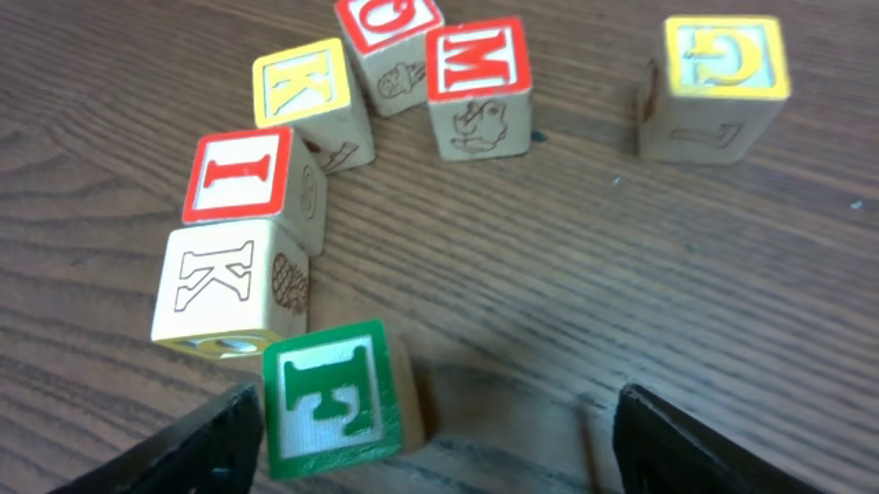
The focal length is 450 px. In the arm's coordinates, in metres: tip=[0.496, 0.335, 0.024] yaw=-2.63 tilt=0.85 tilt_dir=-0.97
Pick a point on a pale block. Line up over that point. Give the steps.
Pale block: pixel (234, 287)
Where the gripper would land: (446, 416)
Offset right in the picture ≈ -0.051 m
Offset up in the picture ≈ 0.028 m
Picture right, in the arm's axes = (cos(yaw), sin(yaw)) = (cos(-2.63), sin(-2.63)) = (-0.872, -0.490)
Picture up, in the arm's axes = (-sin(yaw), cos(yaw)) = (0.490, -0.872)
Move = offset right * picture right + offset up * picture up = -0.051 * (-0.872, -0.490) + 0.028 * (0.490, -0.872) = (0.058, 0.001) m
Target = tip + move = (0.496, 0.335) + (0.058, 0.001) = (0.554, 0.336) m
Length of the move = sqrt(0.058^2 + 0.001^2) = 0.058 m
Lined up before the move (within 0.02 m)? 0.058 >= 0.02, so no
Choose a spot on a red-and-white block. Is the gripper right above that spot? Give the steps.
Red-and-white block: pixel (477, 50)
Where the gripper would land: (446, 416)
Offset right in the picture ≈ 0.012 m
Offset up in the picture ≈ 0.100 m
Picture right, in the arm's axes = (cos(yaw), sin(yaw)) = (cos(-2.63), sin(-2.63)) = (-0.872, -0.490)
Picture up, in the arm's axes = (-sin(yaw), cos(yaw)) = (0.490, -0.872)
Move = offset right * picture right + offset up * picture up = 0.012 * (-0.872, -0.490) + 0.100 * (0.490, -0.872) = (0.039, -0.093) m
Target = tip + move = (0.496, 0.335) + (0.039, -0.093) = (0.535, 0.242) m
Length of the move = sqrt(0.039^2 + (-0.093)^2) = 0.101 m
Lined up (within 0.02 m)? 0.101 >= 0.02, so no
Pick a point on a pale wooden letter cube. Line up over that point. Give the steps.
Pale wooden letter cube: pixel (716, 89)
Where the gripper would land: (446, 416)
Offset right in the picture ≈ 0.075 m
Offset up in the picture ≈ 0.079 m
Picture right, in the arm's axes = (cos(yaw), sin(yaw)) = (cos(-2.63), sin(-2.63)) = (-0.872, -0.490)
Picture up, in the arm's axes = (-sin(yaw), cos(yaw)) = (0.490, -0.872)
Move = offset right * picture right + offset up * picture up = 0.075 * (-0.872, -0.490) + 0.079 * (0.490, -0.872) = (-0.027, -0.106) m
Target = tip + move = (0.496, 0.335) + (-0.027, -0.106) = (0.469, 0.229) m
Length of the move = sqrt((-0.027)^2 + (-0.106)^2) = 0.109 m
Lined up before the move (within 0.02 m)? 0.109 >= 0.02, so no
